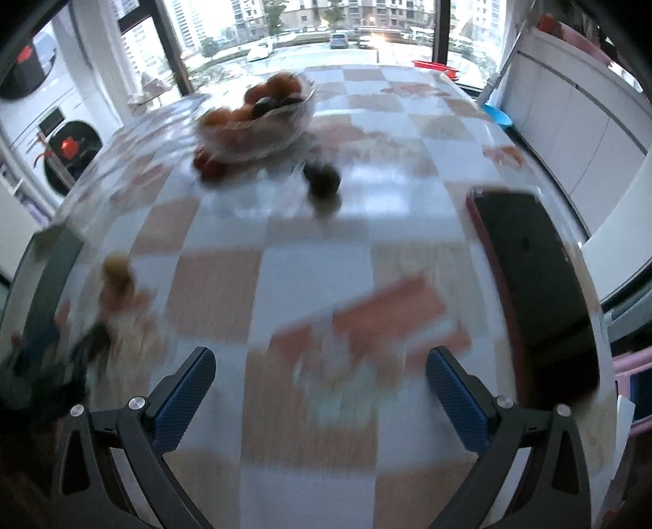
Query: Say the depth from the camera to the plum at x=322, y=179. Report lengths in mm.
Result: The depth is 158 mm.
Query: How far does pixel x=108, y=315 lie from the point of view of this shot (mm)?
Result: Roughly 147 mm from the viewpoint.
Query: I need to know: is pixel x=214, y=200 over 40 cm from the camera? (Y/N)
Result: N.
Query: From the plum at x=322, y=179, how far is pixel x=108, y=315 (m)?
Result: The distance is about 0.197 m.
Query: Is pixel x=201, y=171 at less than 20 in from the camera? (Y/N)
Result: Y.
